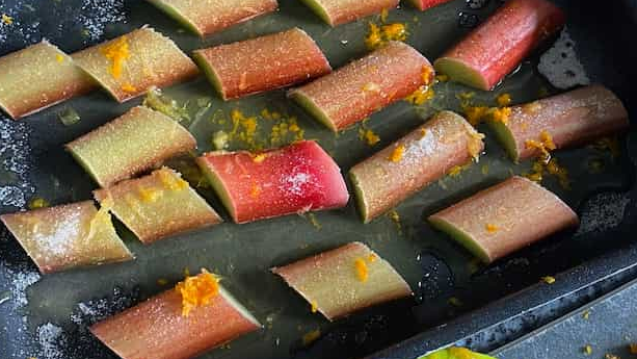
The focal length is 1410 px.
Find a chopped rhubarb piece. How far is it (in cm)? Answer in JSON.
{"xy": [176, 325], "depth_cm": 45.1}
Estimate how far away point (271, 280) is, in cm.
47.2
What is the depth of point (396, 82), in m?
0.49
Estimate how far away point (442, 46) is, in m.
0.50
